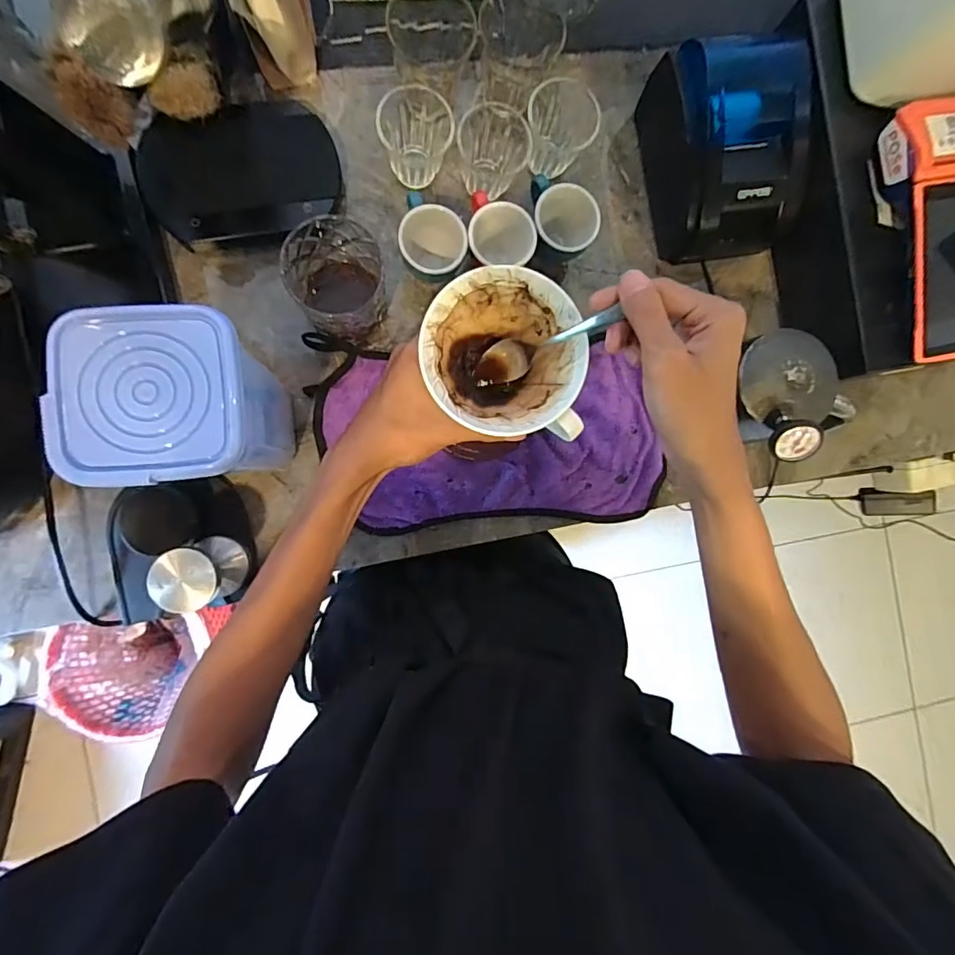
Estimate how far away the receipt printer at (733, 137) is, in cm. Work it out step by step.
Endpoints: (725, 37), (725, 257)
True size ≈ 22.3 cm
Apparent size = 257 − 37 = 220 px
Focal length ≈ 500 px
Depth = focal length × true size / apparent size = 500 × 22.3 / 220 = 50.7 cm
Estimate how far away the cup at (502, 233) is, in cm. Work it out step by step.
Endpoints: (467, 234), (537, 234)
True size ≈ 6.9 cm
Apparent size = 537 − 467 = 70 px
Depth = focal length × true size / apparent size = 500 × 6.9 / 70 = 49.3 cm
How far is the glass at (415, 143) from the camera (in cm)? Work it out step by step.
Endpoints: (415, 83), (415, 191)
True size ≈ 10.4 cm
Apparent size = 191 − 83 = 108 px
Depth = focal length × true size / apparent size = 500 × 10.4 / 108 = 48.1 cm
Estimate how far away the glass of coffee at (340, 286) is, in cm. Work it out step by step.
Endpoints: (337, 214), (337, 337)
True size ≈ 11.4 cm
Apparent size = 337 − 214 = 123 px
Depth = focal length × true size / apparent size = 500 × 11.4 / 123 = 46.3 cm
